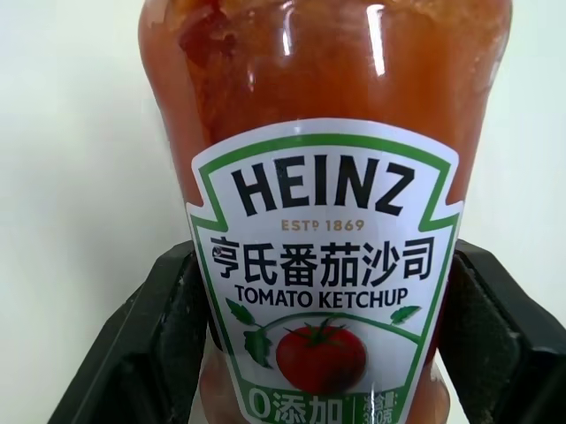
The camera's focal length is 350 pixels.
Please tell me the depth of pixel (439,189) as seen from the camera.
Approx. 6.1 centimeters

Estimate how far from the lens pixel (401,401) is.
Approx. 7.1 centimeters

what depth is pixel (315,256) at
Approx. 6.1 centimeters

At what distance from the camera does pixel (498,40) appear?
Approx. 6.2 centimeters

At what distance from the camera does pixel (452,226) appear?
Approx. 6.5 centimeters

How far from the camera would you say pixel (459,377) is?
Approx. 7.1 centimeters

Estimate how far from the lens pixel (464,261) is.
Approx. 7.3 centimeters

